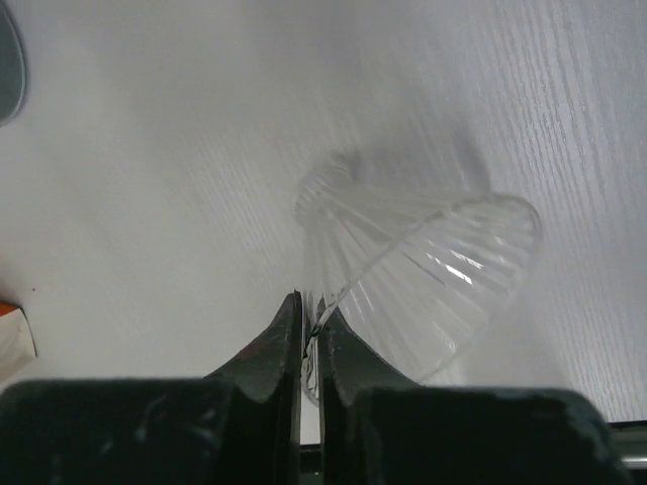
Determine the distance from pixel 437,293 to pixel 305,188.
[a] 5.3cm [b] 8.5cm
[b] 8.5cm
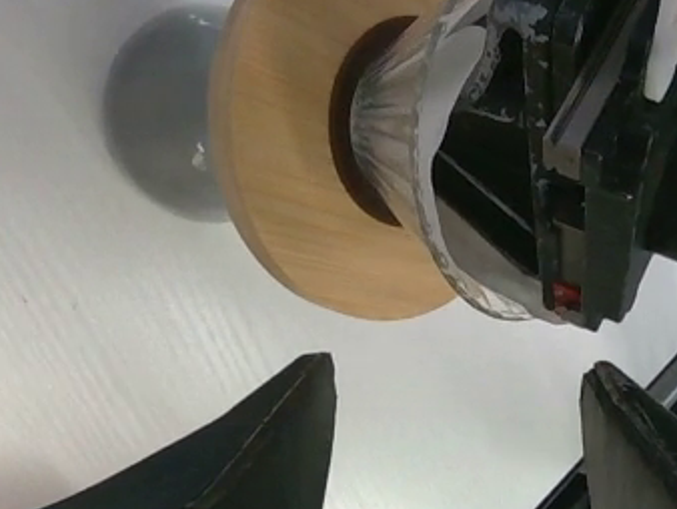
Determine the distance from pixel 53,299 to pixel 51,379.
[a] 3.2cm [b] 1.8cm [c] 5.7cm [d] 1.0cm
[a] 3.2cm
